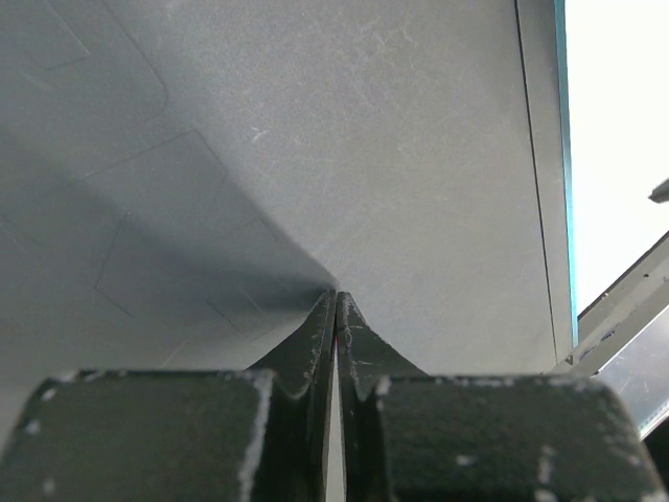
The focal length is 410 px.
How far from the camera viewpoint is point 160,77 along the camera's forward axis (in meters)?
0.09

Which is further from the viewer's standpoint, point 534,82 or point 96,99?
point 534,82

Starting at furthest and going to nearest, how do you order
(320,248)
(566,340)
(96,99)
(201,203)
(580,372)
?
(580,372)
(566,340)
(320,248)
(201,203)
(96,99)

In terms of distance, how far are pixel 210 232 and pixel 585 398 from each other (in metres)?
0.10

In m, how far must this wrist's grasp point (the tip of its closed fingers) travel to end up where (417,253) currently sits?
0.04

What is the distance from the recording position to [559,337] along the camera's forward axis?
26.7cm

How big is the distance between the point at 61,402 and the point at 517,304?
0.740ft

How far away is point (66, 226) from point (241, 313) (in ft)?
0.19

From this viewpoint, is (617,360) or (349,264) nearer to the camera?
(349,264)

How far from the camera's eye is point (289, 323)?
0.15m

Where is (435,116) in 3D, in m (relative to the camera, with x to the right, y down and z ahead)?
(0.033, -0.047, 0.138)

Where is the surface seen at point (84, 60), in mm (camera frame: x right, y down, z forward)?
(-54, -41, 86)

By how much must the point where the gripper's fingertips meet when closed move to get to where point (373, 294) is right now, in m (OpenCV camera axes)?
(0.016, -0.002, 0.016)

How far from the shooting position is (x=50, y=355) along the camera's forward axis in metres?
0.11

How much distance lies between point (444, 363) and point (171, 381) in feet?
0.66

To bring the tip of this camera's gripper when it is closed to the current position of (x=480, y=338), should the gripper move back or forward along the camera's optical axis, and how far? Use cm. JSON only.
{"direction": "forward", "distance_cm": 7.2}

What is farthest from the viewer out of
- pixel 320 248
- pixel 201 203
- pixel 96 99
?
pixel 320 248

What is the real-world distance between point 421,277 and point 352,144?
0.233 ft

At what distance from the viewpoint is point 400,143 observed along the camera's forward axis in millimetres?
137

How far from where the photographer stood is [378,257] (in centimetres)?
15.7

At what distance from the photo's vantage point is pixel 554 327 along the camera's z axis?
10.09 inches

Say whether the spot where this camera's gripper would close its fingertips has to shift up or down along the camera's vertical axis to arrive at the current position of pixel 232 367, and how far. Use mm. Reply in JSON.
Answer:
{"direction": "down", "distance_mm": 23}

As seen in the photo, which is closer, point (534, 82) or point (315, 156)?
point (315, 156)

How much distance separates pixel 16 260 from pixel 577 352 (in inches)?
16.98

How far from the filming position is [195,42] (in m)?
0.10

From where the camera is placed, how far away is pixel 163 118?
9.9cm

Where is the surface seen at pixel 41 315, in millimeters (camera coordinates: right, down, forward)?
(-78, 16, 107)
